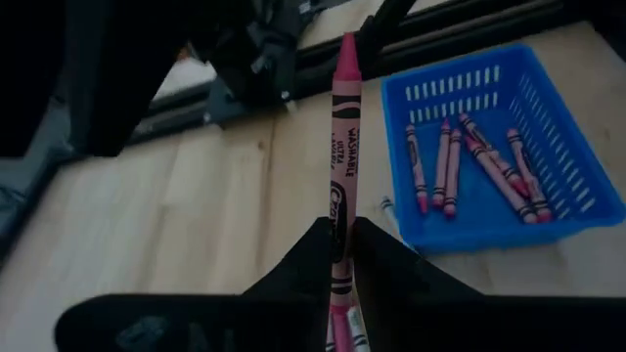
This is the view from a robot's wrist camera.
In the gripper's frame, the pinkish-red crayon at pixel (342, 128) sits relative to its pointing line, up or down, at four centimetres up.
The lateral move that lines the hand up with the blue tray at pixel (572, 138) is fifteen centimetres right.
